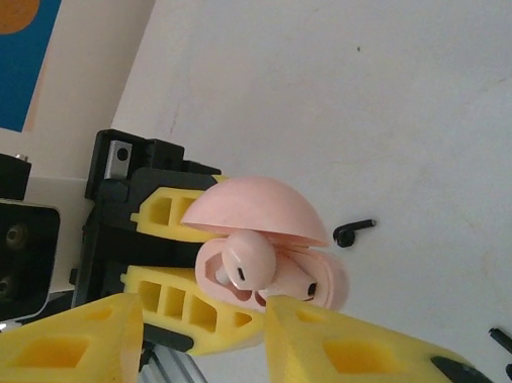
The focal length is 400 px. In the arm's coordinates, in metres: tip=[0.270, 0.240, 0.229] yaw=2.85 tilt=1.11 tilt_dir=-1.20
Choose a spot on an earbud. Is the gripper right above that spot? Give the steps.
Earbud: pixel (248, 256)
Going straight down, the gripper lands at: (499, 308)
Offset right in the image ≈ 0.002 m
Offset up in the image ≈ 0.014 m
Image right, in the arm's axes = (cos(yaw), sin(yaw)) = (cos(2.85), sin(2.85)) = (-0.958, 0.287)
Image up, in the arm's axes = (-sin(yaw), cos(yaw)) = (-0.287, -0.958)
Move = offset right × image right + offset up × image up = 0.002 × (-0.958, 0.287) + 0.014 × (-0.287, -0.958) = (-0.006, -0.013) m
Target = tip + move = (0.270, 0.240) + (-0.006, -0.013) = (0.264, 0.227) m
Length of the move = √((-0.006)² + (-0.013)²) = 0.014 m
Lined up (within 0.02 m)? 0.014 < 0.02, so yes
